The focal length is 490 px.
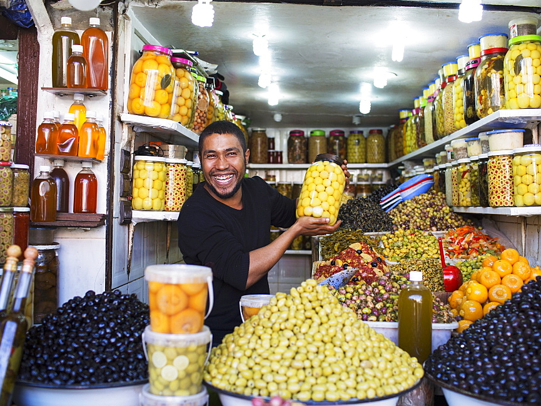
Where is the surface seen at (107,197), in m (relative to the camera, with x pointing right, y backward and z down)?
(-0.83, -2.50, -0.03)

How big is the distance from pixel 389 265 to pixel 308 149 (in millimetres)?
3196

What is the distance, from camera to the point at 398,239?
3.39 m

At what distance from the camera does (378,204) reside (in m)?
4.15

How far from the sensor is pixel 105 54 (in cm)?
247

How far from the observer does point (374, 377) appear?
127 centimetres

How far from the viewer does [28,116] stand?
247 cm

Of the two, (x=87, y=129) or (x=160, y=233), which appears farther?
(x=160, y=233)

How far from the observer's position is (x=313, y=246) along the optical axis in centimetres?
426

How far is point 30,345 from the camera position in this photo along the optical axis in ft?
4.66

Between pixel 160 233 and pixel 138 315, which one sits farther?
pixel 160 233

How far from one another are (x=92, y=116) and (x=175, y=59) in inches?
24.8

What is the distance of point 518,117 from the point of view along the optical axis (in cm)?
242

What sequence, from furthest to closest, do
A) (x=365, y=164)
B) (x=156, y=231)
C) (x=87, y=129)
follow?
(x=365, y=164) > (x=156, y=231) > (x=87, y=129)

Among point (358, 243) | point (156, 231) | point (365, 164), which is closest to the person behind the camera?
point (358, 243)

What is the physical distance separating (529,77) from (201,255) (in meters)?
1.79

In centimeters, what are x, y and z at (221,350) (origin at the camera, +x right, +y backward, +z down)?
(-14, -143, 43)

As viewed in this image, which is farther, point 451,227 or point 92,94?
point 451,227

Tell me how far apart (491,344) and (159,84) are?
1974 mm

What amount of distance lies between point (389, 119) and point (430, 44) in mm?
2557

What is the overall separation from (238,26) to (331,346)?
6.96ft

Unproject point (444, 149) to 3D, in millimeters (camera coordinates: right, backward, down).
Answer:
(1395, -3874, -425)

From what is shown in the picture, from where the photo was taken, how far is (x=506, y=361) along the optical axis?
1322mm
